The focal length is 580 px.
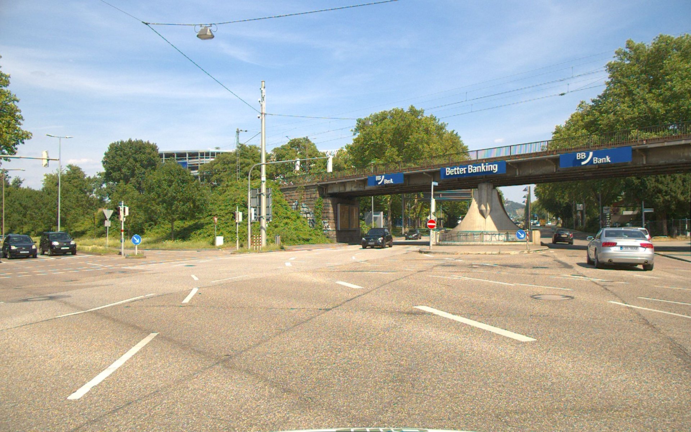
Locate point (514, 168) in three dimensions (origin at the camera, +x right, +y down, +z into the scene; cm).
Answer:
(1266, -326, 4504)

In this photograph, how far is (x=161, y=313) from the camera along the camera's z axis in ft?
31.2

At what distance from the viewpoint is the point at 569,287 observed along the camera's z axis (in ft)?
39.2

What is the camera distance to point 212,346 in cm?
677

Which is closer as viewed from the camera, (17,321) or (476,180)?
(17,321)

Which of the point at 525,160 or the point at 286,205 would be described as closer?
the point at 525,160

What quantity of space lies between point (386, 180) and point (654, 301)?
45020mm

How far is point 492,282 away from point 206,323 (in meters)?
7.01

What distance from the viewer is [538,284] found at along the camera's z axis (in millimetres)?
12535

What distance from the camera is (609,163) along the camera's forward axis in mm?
39018

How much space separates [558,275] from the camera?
15.4 meters

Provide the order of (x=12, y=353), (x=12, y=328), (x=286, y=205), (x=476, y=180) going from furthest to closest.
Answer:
(x=286, y=205) > (x=476, y=180) > (x=12, y=328) > (x=12, y=353)

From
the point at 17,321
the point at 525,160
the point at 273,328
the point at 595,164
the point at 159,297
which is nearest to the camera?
the point at 273,328

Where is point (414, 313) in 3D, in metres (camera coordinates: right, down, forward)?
(0.97, 1.47, 8.93)

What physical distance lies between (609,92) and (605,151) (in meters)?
39.9

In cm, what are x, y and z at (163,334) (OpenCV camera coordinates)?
(-244, 152, 755)

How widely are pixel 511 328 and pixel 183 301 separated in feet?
19.8

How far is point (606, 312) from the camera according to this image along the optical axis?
8.81 metres

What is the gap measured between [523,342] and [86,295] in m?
9.77

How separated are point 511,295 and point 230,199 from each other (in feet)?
199

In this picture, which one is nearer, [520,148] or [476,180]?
[520,148]

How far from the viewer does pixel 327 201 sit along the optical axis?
63.0m

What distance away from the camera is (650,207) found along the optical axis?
204ft
